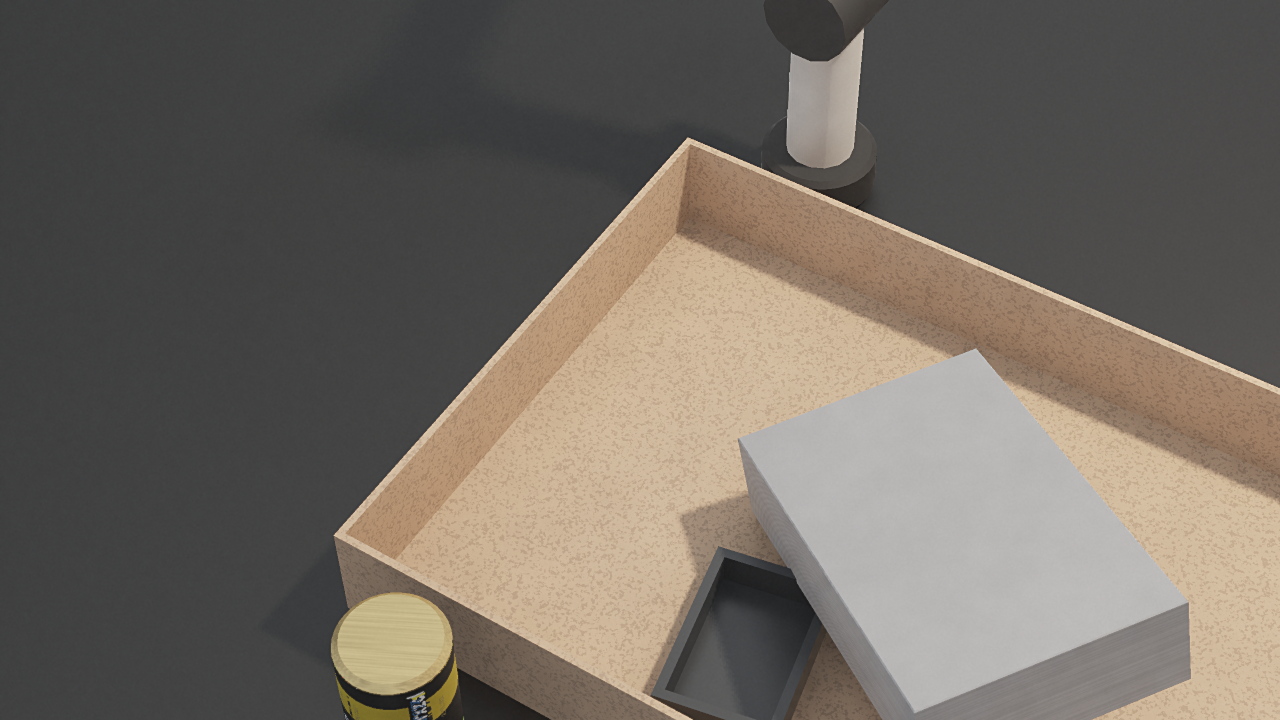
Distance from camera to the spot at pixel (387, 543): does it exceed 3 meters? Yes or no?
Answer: no
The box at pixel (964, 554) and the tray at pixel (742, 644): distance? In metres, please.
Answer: about 0.16 meters
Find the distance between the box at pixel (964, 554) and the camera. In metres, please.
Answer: about 1.22 meters
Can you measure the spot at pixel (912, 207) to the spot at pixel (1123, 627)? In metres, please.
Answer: about 0.48 meters
